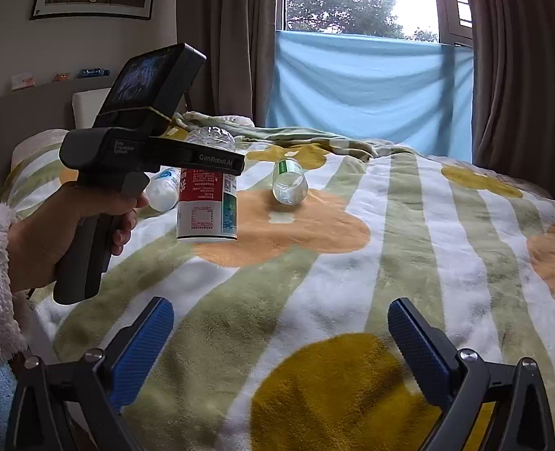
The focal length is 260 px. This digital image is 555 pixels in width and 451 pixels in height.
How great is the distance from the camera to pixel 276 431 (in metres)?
0.125

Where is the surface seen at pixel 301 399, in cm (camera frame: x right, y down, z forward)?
(1.5, 11.3, 13.9)

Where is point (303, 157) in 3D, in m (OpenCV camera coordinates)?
(0.075, -0.192, 0.709)

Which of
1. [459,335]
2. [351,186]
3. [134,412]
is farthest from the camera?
[351,186]

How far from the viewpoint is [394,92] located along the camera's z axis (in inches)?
40.52

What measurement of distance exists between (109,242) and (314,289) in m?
0.181

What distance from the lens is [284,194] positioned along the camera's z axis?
1.446 ft

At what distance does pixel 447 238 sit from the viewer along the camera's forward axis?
1.070 feet

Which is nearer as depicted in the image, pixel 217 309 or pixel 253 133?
pixel 217 309

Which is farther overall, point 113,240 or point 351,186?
point 351,186

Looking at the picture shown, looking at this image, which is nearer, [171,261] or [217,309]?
[217,309]

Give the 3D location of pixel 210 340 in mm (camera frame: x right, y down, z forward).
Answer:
(-53, 91, 184)

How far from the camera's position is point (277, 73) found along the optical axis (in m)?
1.230

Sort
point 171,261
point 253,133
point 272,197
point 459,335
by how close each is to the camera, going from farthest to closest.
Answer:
point 253,133 > point 272,197 > point 171,261 > point 459,335

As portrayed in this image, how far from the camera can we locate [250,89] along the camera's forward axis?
44.34 inches

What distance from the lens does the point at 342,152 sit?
739mm

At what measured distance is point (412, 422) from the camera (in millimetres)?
113

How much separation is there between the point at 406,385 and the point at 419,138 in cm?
123.0

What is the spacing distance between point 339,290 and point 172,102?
0.689 feet

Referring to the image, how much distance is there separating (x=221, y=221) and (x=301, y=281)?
10.1 centimetres

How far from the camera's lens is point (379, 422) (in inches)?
4.68

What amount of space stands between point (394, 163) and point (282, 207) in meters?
0.386

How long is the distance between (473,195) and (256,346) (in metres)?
0.528
